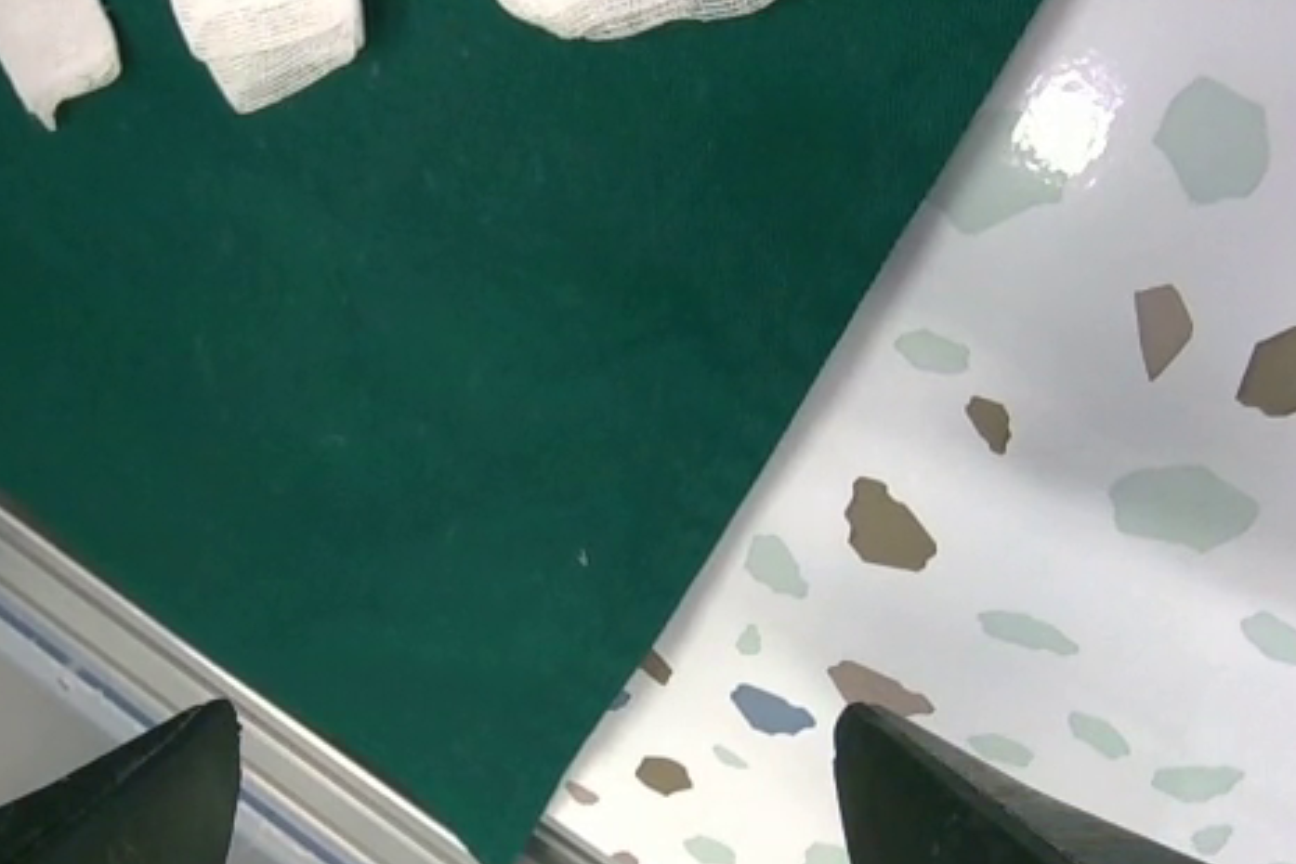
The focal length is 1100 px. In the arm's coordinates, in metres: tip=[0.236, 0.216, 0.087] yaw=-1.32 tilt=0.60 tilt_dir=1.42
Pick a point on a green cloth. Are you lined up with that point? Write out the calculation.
Green cloth: at (402, 374)
Spot straight below the gripper: (759, 479)
Gap right in the image ≈ -0.082 m
Gap up in the image ≈ -0.001 m
Image right, in the arm's axes = (cos(yaw), sin(yaw)) = (cos(-1.32), sin(-1.32)) = (0.248, -0.969)
Image up, in the arm's axes = (-sin(yaw), cos(yaw)) = (0.969, 0.248)
Move = gap right × image right + gap up × image up = -0.082 × (0.248, -0.969) + (-0.001) × (0.969, 0.248) = (-0.021, 0.079) m
Target = tip + move = (0.236, 0.216) + (-0.021, 0.079) = (0.215, 0.295) m
Length of the move = √((-0.021)² + 0.079²) = 0.082 m
Lined up (within 0.02 m)? 0.082 ≥ 0.02, so no
